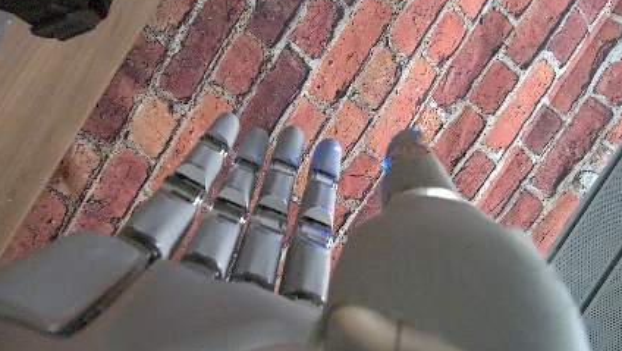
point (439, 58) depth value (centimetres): 64.0
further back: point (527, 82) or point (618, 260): point (618, 260)
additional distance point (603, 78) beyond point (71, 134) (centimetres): 25.8
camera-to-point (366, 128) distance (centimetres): 61.6
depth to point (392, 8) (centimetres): 59.6
